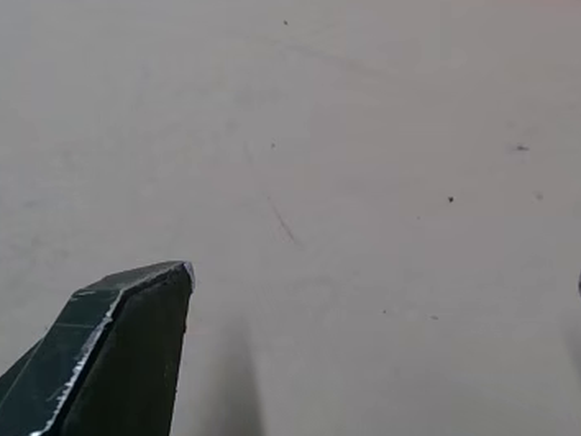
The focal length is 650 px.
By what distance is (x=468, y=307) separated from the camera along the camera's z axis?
0.135 m

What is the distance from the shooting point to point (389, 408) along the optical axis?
4.72 inches

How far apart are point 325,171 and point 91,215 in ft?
0.185

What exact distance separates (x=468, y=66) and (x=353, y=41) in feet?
0.116

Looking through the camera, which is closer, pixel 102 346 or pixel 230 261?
pixel 102 346

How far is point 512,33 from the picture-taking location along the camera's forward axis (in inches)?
7.94

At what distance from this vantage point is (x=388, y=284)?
0.139 meters

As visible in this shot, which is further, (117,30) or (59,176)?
(117,30)

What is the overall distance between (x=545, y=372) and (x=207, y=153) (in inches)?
3.75

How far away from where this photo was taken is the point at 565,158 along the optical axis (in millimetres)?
165

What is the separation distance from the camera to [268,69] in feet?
0.622

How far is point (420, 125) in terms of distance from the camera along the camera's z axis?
17.4 centimetres

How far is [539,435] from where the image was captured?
0.375ft

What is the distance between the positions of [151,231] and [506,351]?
8.1 centimetres

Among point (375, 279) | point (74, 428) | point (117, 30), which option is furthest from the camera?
point (117, 30)

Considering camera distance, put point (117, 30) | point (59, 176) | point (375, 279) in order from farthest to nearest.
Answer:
point (117, 30)
point (59, 176)
point (375, 279)

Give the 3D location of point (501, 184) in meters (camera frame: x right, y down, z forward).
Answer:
(0.053, -0.008, 0.159)

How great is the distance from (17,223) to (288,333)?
6.8 cm

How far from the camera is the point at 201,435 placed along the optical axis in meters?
0.118

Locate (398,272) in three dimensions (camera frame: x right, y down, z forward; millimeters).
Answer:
(24, 12, 141)

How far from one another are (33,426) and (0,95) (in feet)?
0.470

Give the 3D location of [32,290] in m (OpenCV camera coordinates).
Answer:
(-0.053, 0.015, 0.140)
